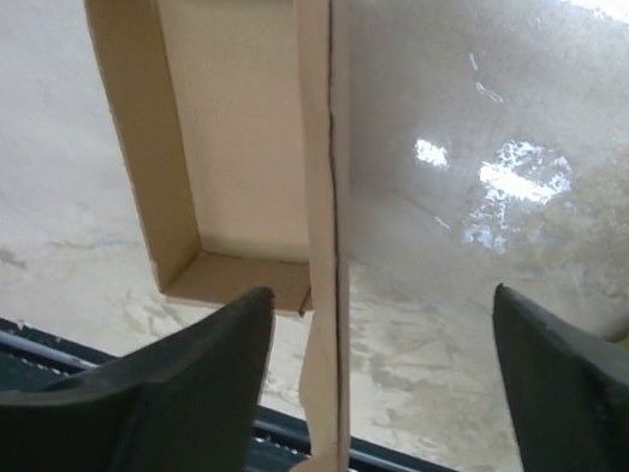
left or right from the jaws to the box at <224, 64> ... Left
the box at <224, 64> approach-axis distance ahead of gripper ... 165 mm
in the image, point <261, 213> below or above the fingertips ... Above
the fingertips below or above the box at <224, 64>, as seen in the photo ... Below
